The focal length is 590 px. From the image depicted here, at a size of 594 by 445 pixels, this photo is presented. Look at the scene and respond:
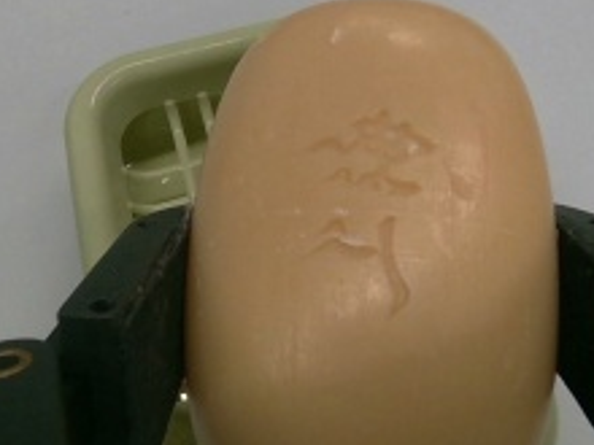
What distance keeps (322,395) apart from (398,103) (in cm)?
4.1

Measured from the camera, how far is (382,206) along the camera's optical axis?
0.257 feet

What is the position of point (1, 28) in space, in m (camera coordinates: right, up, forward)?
(-0.096, 0.063, 0.190)

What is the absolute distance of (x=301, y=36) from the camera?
90mm

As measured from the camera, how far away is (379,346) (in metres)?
0.07

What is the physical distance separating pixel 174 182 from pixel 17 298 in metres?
0.05

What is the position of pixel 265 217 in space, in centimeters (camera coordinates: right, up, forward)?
(-0.4, 0.1, 8.0)

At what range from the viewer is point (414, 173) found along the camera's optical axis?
3.14 inches

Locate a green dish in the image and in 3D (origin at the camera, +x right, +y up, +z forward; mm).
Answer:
(136, 133), at (-42, 23, 152)

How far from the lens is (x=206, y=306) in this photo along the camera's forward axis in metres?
0.08

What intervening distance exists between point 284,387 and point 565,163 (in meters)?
0.13

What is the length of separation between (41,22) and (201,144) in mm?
81

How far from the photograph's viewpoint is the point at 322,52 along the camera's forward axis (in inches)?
3.46

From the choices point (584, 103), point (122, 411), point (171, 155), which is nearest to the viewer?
point (122, 411)

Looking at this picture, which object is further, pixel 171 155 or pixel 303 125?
pixel 171 155

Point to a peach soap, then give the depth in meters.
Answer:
(373, 265), 0.076 meters

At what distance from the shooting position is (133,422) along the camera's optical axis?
2.76 inches

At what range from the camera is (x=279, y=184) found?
8.1 centimetres

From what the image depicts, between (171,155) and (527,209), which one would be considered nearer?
(527,209)
